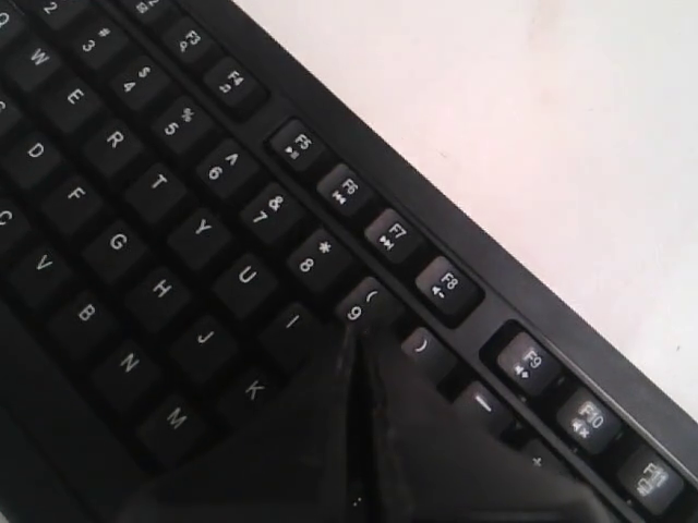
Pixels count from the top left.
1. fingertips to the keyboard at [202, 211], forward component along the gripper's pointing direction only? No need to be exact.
4cm
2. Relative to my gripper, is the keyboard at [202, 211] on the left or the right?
Left
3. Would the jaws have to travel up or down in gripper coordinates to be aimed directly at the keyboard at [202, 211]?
Up
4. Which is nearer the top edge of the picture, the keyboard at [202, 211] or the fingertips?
The keyboard at [202, 211]
